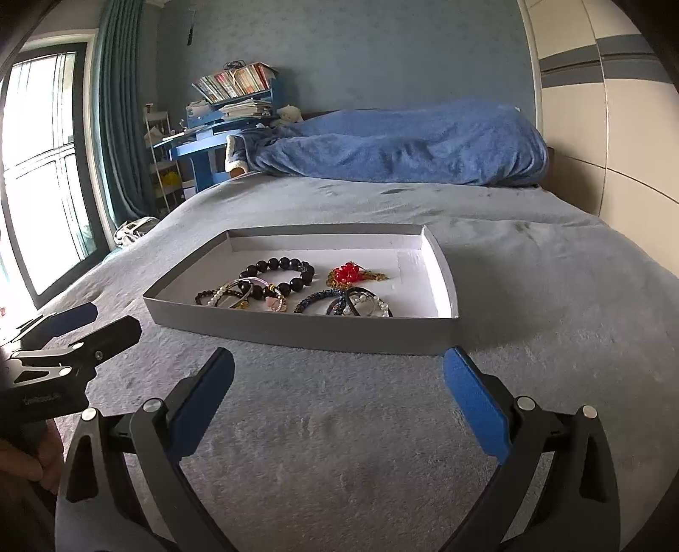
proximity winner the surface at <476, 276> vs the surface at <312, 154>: the surface at <476, 276>
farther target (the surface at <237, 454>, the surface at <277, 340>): the surface at <277, 340>
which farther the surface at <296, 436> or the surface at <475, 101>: the surface at <475, 101>
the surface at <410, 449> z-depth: 0.12 meters
